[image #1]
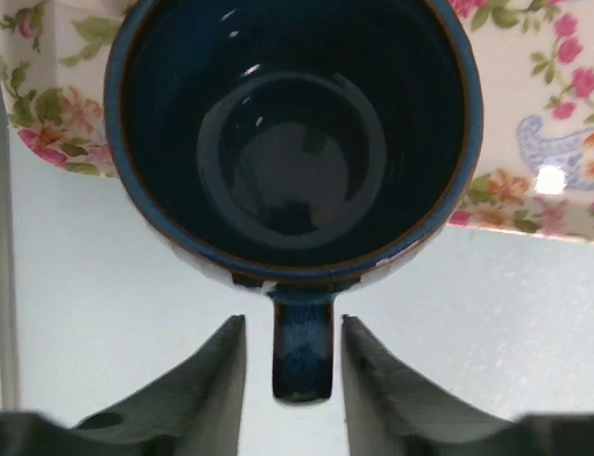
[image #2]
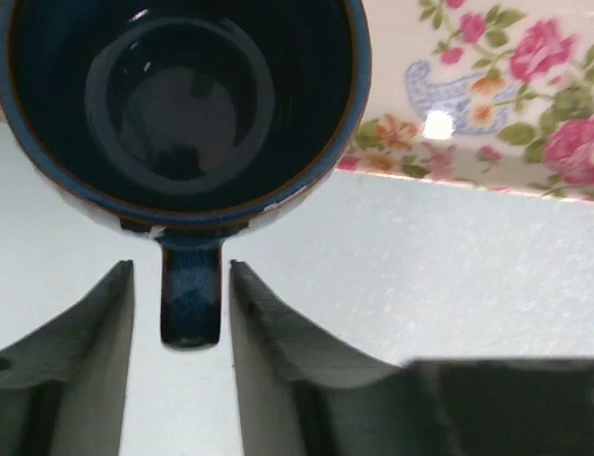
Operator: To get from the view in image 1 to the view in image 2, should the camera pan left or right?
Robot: right
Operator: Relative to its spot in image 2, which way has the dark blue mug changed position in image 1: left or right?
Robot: right
